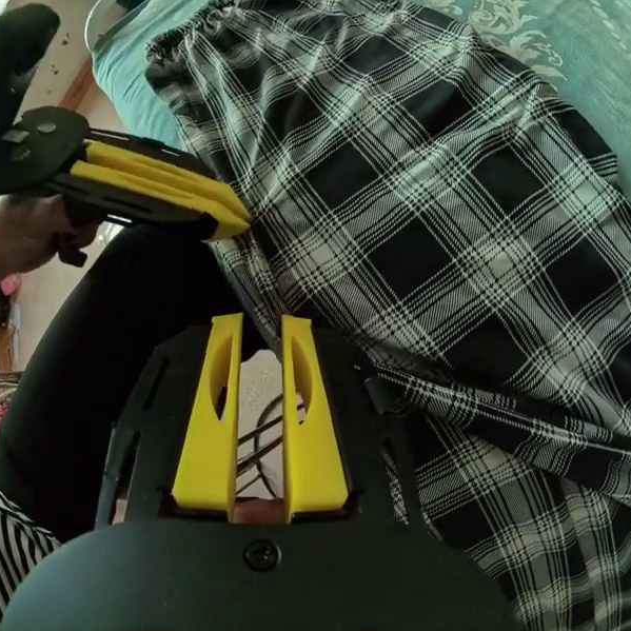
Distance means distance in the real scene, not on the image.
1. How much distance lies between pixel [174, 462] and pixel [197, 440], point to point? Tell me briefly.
About 0.8 centimetres apart.
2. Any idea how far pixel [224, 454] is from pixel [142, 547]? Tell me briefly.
My estimate is 3.0 centimetres.
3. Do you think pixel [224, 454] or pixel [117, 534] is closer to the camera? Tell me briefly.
That would be pixel [117, 534].
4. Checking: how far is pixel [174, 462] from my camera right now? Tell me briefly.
5.9 centimetres or so.
